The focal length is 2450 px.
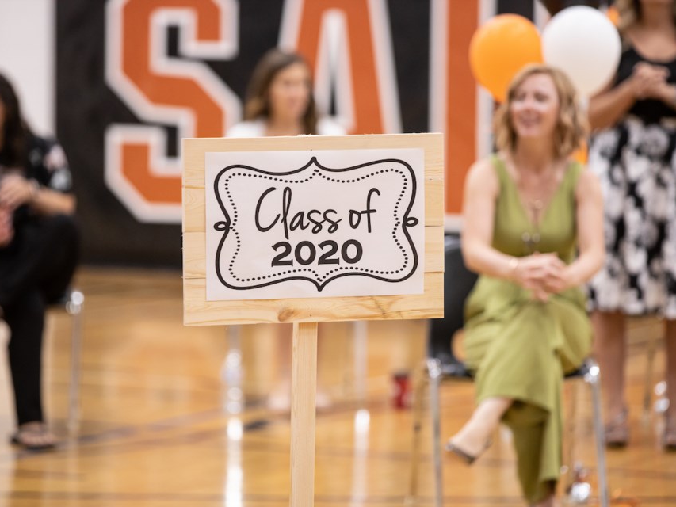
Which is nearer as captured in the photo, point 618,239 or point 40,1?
point 618,239

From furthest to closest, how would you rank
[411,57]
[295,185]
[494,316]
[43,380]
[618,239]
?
[411,57] > [43,380] > [618,239] > [494,316] > [295,185]

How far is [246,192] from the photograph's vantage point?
450cm

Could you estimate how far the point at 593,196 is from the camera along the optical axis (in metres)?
7.43

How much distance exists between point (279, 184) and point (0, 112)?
4901mm

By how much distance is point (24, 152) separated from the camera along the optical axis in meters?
9.39

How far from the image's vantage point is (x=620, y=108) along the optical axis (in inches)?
348

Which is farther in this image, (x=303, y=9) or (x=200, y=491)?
(x=303, y=9)

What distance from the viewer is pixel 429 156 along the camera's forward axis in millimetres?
4653

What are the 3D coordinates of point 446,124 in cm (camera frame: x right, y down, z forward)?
(72, -85, 1616)

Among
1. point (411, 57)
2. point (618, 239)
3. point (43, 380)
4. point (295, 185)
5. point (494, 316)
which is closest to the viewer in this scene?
point (295, 185)

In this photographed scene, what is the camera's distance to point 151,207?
18.3 metres

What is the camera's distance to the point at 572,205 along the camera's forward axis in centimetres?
749

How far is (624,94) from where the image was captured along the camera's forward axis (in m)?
8.76

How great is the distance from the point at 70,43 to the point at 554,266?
486 inches

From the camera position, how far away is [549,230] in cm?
741

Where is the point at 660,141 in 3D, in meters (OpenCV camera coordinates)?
(1.18, -0.41, 8.95)

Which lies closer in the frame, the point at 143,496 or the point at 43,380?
the point at 143,496

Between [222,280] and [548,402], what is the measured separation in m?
2.42

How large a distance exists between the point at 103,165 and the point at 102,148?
127 millimetres

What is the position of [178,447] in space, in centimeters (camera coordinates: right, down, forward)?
(-58, 71, 896)

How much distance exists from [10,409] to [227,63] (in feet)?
25.5

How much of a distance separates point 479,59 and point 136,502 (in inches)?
82.9
